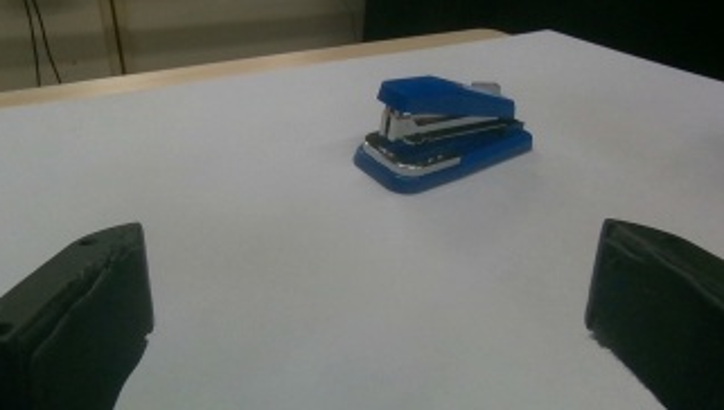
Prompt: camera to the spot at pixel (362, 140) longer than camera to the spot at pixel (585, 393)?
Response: Yes

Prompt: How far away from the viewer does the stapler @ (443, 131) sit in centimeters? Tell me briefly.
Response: 32.5 centimetres or so.

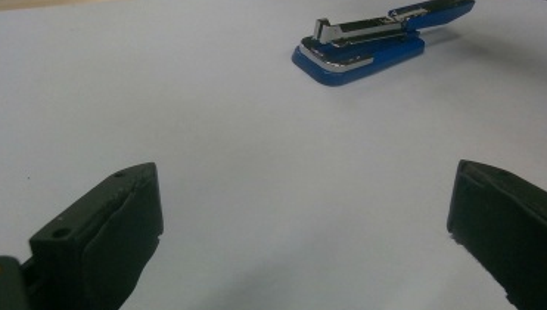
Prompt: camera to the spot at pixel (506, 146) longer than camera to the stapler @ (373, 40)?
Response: No

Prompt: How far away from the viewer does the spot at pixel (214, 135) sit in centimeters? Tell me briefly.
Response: 20.8 centimetres or so.

